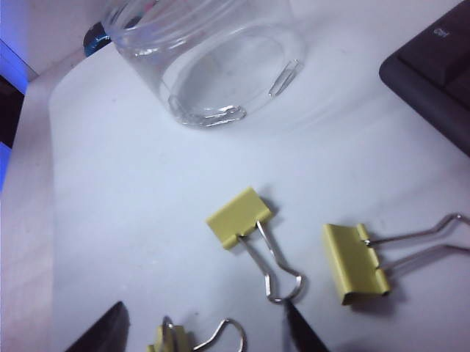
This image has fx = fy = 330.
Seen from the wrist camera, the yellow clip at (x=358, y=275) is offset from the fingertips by 47 millimetres to the right.
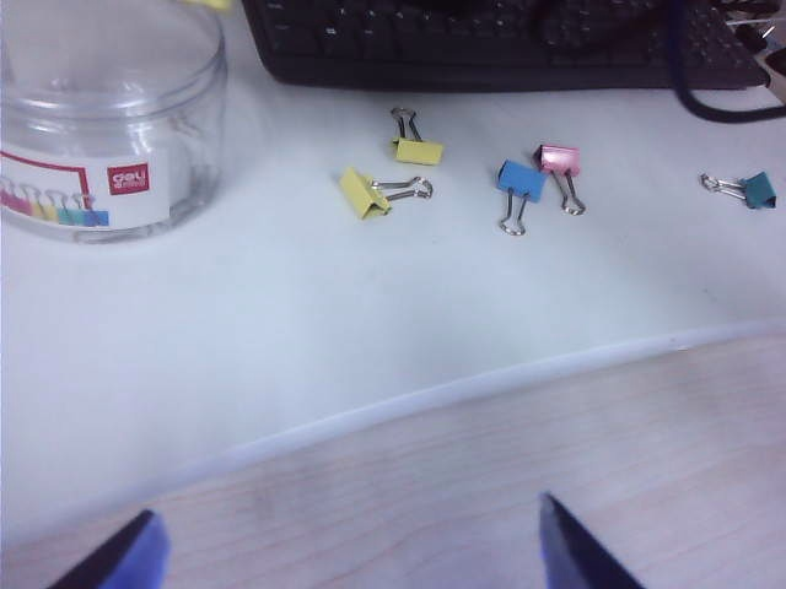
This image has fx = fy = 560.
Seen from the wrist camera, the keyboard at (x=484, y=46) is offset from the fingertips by 59 millimetres to the right.
